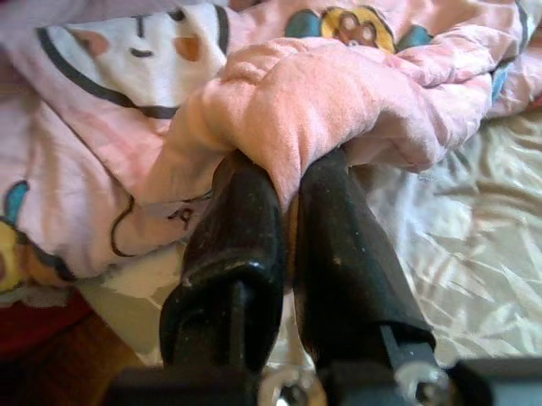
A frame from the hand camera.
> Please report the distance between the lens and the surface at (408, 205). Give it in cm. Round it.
32 cm.
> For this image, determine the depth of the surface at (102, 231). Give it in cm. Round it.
27 cm.
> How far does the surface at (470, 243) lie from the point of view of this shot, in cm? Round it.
31 cm.
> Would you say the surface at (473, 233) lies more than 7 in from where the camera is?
Yes.
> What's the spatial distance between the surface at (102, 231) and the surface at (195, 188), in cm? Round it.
17 cm.
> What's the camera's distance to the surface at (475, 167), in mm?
338 mm.
